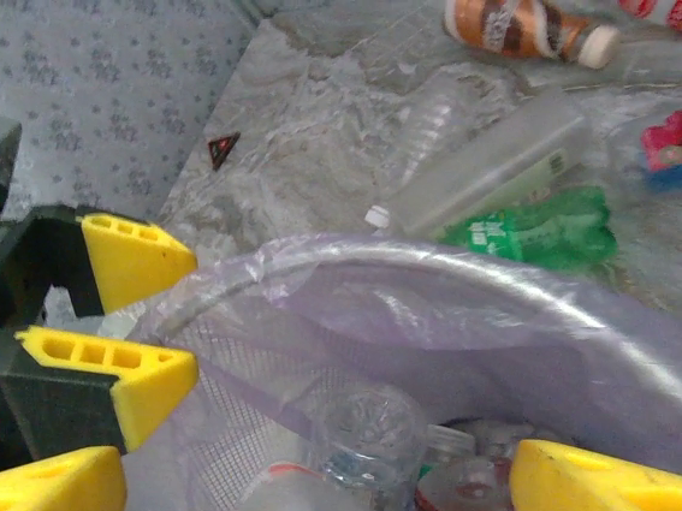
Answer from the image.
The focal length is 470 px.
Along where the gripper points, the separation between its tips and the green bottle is 10.2 inches.
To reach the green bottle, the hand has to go right.
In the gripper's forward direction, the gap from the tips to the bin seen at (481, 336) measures 1.5 inches.
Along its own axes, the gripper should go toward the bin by 1.7 inches to the right and 0.3 inches up.
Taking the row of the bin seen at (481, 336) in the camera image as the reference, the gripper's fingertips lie below it.
